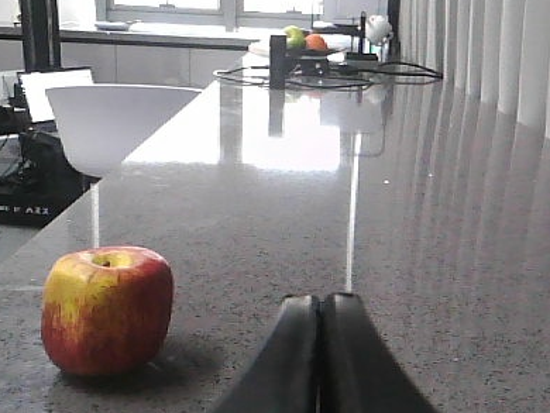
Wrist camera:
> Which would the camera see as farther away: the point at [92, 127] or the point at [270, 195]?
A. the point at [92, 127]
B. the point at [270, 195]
A. the point at [92, 127]
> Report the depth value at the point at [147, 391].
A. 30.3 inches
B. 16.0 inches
B. 16.0 inches
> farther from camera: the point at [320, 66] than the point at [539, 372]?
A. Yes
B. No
A. Yes
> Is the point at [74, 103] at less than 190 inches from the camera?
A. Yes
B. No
A. Yes
